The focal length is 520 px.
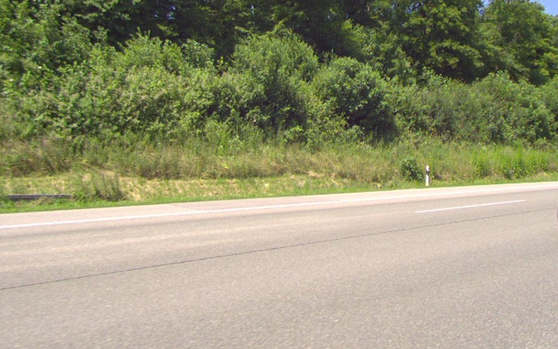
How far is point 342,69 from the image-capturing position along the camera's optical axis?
97.1 ft

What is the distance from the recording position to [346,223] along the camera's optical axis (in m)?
11.5

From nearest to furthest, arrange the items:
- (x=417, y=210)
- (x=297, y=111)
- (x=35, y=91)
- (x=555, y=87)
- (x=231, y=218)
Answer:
(x=231, y=218)
(x=417, y=210)
(x=35, y=91)
(x=297, y=111)
(x=555, y=87)

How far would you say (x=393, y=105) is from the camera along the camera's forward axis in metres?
31.8

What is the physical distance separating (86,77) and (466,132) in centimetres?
2636

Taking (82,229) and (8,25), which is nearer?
(82,229)

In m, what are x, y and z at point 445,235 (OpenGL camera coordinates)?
(3.06, -1.08, -9.48)

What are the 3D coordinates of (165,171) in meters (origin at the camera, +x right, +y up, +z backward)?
(-4.51, 0.11, -20.58)

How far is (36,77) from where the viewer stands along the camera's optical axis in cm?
2146

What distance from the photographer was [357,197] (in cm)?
1878

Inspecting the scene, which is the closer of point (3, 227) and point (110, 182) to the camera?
point (3, 227)

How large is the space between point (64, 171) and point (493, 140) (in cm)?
3192

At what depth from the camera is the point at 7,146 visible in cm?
1813

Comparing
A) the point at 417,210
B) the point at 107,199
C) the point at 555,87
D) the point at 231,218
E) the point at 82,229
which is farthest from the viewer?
the point at 555,87

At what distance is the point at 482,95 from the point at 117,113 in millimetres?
33521

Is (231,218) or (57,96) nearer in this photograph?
(231,218)

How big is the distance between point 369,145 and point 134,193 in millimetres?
15217

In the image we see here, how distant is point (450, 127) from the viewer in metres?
36.6

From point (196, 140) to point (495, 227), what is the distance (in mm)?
14746

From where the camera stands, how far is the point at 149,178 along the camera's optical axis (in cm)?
2010

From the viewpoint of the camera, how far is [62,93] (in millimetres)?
20255

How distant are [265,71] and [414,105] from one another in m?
13.0

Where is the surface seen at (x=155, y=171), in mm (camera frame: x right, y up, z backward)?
(-4797, 109, -20263)
